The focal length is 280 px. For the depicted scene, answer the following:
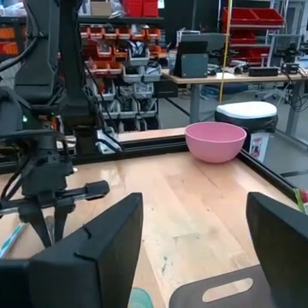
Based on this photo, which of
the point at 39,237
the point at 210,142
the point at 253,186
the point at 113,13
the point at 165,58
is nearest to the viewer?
the point at 39,237

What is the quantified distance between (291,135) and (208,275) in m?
2.979

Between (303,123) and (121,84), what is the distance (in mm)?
2549

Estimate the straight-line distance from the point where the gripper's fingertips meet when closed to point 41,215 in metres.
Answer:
0.350

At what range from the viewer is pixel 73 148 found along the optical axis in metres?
0.692

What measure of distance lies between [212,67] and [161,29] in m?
0.571

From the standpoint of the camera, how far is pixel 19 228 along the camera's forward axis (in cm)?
45.8

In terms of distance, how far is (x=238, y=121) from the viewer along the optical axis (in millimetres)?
1897

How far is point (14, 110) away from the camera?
1.196 feet

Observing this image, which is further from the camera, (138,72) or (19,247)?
(138,72)

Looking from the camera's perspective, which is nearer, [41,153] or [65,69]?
[41,153]

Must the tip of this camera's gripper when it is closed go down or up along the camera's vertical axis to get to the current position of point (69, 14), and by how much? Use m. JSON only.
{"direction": "up", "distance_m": 0.283}

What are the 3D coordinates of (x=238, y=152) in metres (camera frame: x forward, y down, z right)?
(0.690, -0.003, 0.215)

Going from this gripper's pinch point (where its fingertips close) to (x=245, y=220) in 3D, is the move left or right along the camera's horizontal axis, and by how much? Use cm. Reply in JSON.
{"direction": "right", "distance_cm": 14.5}

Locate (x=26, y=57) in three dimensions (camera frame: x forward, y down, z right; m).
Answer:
(0.436, -0.149, -0.197)

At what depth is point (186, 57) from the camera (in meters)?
2.197

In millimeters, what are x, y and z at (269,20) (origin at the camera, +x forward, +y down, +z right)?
(4535, -2243, 1930)

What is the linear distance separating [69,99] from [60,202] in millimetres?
266

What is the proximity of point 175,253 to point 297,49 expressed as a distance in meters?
3.495

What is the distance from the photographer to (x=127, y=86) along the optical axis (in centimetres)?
227.2

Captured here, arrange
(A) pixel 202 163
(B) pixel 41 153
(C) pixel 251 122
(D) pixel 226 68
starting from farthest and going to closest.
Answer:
(D) pixel 226 68 → (C) pixel 251 122 → (A) pixel 202 163 → (B) pixel 41 153

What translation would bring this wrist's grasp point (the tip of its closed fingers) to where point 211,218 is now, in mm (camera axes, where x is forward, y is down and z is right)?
(371, 94, 84)

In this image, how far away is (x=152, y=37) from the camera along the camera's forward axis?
2.154 m

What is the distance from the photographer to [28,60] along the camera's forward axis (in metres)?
0.434

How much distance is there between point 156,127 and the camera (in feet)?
7.971

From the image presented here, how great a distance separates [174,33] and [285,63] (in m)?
2.597
